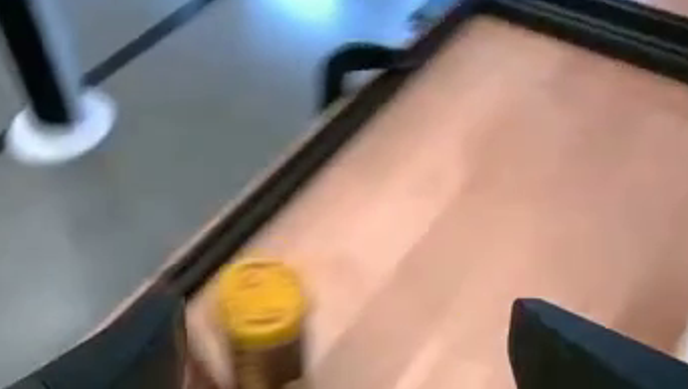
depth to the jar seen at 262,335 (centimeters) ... 31.1
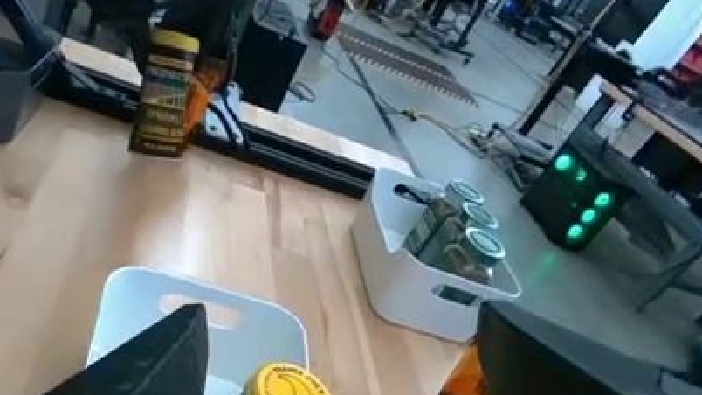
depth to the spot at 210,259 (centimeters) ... 53.2
